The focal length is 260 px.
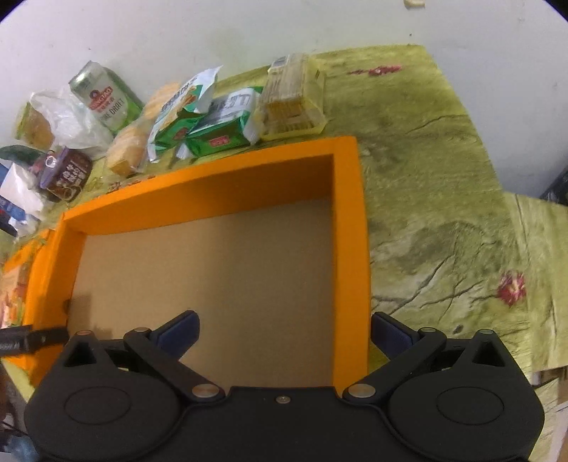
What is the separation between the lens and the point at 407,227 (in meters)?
0.173

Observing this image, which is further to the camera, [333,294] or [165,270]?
[165,270]

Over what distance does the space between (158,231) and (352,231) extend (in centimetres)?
19.9

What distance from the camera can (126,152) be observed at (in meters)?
0.279

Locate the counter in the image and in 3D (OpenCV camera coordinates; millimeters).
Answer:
(444, 213), at (115, -26, 167)

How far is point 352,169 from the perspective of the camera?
147 millimetres

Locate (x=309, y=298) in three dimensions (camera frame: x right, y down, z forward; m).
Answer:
(0.016, 0.032, 0.174)

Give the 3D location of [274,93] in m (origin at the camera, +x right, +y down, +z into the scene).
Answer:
(-0.009, -0.139, 0.208)

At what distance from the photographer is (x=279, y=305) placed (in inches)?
7.04

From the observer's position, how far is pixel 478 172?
0.167 m

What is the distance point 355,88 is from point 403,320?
0.781 feet

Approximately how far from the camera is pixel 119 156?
0.283 meters

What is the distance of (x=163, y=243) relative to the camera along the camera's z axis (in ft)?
0.782

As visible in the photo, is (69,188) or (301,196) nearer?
(301,196)

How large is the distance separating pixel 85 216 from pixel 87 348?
0.258 m

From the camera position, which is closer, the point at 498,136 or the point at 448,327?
the point at 448,327

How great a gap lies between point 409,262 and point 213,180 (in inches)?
5.96

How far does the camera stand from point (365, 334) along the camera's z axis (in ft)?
0.347
